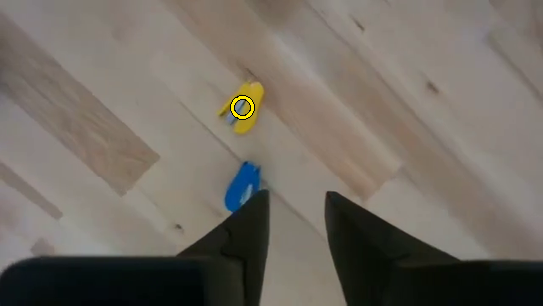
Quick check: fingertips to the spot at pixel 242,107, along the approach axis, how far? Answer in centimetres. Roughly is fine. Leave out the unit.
11

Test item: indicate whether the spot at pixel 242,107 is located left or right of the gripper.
left

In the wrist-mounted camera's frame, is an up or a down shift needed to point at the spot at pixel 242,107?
up

